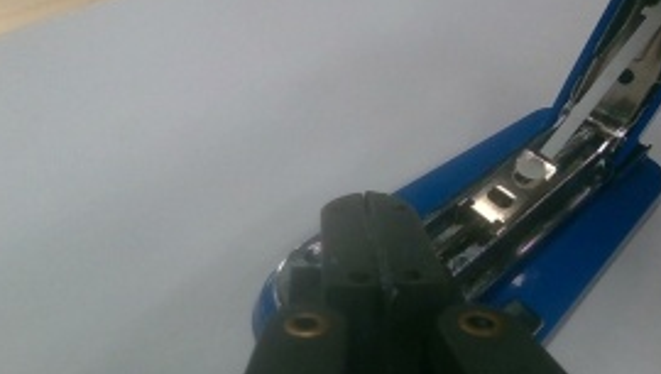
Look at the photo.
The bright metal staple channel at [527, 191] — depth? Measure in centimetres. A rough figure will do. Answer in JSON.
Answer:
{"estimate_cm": 13}
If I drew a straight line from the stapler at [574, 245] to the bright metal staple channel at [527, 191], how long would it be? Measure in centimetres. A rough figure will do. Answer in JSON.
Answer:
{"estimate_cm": 3}
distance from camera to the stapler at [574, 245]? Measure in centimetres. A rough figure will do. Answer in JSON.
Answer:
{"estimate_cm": 15}
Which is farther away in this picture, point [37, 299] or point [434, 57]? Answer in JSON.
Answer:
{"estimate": "point [434, 57]"}
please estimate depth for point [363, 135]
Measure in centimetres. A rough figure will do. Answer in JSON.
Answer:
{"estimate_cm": 19}
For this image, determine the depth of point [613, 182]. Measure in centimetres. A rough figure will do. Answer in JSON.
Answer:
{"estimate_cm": 16}
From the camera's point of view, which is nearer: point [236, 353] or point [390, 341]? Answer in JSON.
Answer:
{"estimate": "point [390, 341]"}
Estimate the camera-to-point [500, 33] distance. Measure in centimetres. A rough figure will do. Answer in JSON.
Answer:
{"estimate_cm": 24}
